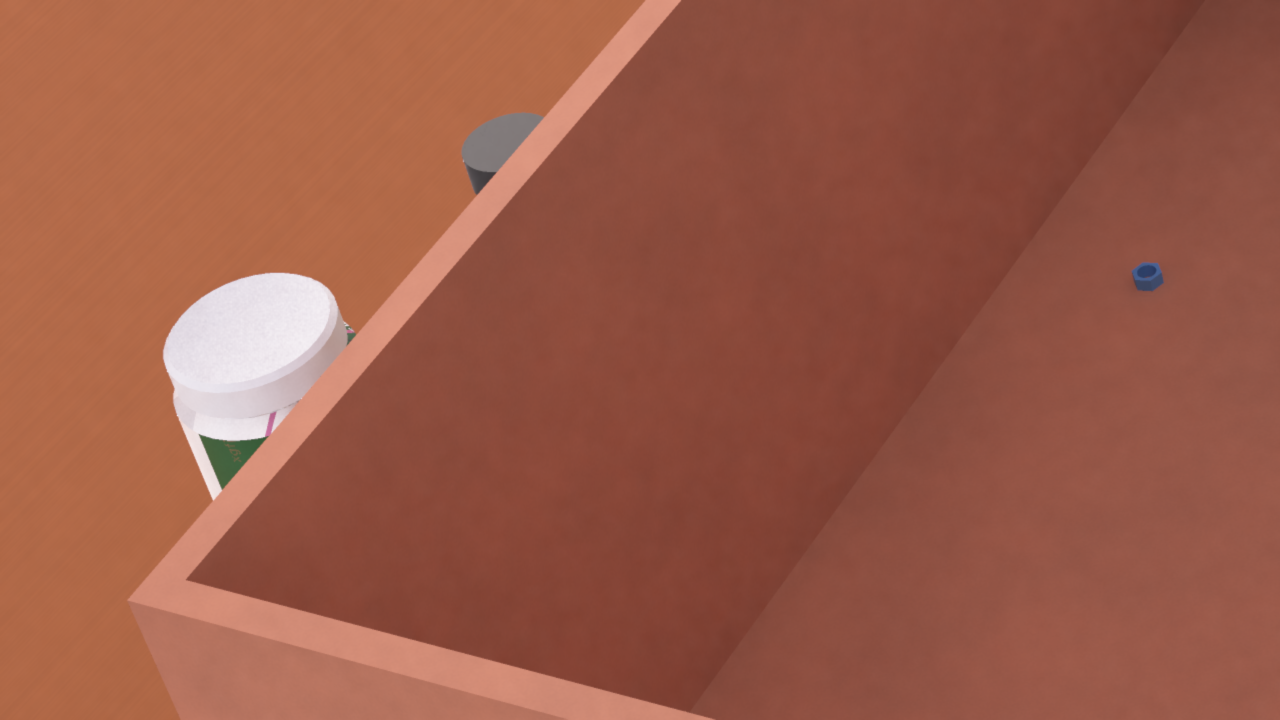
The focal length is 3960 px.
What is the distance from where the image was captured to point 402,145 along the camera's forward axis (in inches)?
76.26

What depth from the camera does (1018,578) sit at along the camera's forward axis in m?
1.297

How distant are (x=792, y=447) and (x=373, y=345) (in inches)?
9.33

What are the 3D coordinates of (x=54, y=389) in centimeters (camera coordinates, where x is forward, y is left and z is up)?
(177.4, 26.2, -1.3)

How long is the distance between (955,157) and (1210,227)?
0.342 feet

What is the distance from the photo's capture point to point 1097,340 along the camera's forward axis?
1378 mm

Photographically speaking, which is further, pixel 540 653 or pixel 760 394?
pixel 760 394

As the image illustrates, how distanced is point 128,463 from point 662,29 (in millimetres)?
684

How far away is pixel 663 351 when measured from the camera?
123.5 centimetres

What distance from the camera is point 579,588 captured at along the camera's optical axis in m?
1.218

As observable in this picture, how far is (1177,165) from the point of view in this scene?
1.442 meters

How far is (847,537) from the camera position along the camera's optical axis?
1332 mm

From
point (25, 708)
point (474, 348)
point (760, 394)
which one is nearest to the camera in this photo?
point (474, 348)

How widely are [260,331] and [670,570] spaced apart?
0.151 m

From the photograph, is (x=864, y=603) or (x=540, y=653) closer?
(x=540, y=653)

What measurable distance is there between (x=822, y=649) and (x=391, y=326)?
0.241 m

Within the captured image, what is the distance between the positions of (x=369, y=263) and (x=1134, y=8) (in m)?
0.571

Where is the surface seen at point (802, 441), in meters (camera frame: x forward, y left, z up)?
(1.317, -0.054, -0.027)

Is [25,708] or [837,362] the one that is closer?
[837,362]

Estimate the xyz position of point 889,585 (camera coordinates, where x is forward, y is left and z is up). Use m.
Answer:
(1.309, -0.082, -0.075)

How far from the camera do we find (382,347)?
1.112 meters

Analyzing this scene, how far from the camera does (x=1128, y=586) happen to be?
4.204ft

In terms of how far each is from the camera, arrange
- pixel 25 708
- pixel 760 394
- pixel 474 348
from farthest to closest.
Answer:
pixel 25 708 → pixel 760 394 → pixel 474 348
